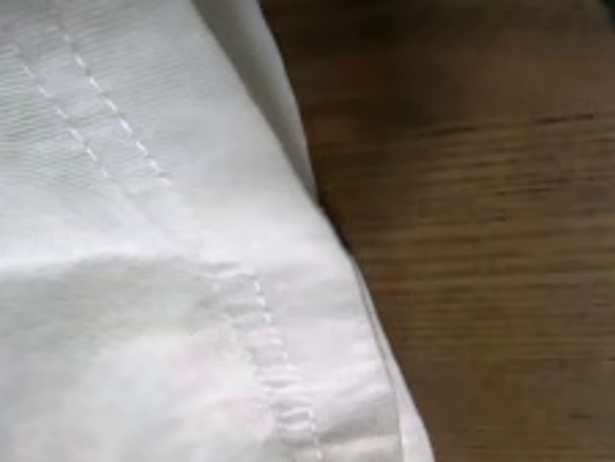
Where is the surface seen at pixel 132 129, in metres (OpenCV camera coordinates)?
(-0.020, -0.012, 0.106)

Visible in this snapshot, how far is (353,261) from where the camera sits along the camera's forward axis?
0.402ft

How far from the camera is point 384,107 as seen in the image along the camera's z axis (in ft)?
0.35

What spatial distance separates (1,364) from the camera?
0.14 metres

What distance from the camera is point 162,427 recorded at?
14.4cm

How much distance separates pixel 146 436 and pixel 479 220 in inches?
2.66

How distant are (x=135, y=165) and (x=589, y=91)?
54 millimetres

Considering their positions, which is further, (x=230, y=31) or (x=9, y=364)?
(x=9, y=364)

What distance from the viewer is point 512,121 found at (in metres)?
0.10

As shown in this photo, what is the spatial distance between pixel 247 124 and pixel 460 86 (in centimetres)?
2.5

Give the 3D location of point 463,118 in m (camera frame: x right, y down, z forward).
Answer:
(0.018, -0.013, 0.105)

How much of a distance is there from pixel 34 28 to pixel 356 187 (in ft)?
0.14

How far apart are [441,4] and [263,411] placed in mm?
70

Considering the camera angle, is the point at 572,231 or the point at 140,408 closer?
the point at 572,231

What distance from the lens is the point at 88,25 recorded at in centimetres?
9.9

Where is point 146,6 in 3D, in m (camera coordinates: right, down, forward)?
(-0.017, -0.023, 0.096)

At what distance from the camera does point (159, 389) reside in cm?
13.8

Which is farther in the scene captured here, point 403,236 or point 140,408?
point 140,408

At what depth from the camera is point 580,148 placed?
104mm

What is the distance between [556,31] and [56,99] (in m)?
0.06

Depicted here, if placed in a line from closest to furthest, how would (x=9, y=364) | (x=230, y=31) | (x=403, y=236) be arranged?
(x=230, y=31) < (x=403, y=236) < (x=9, y=364)

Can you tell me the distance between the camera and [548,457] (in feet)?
0.48

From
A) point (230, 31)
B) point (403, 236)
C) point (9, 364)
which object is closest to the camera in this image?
point (230, 31)
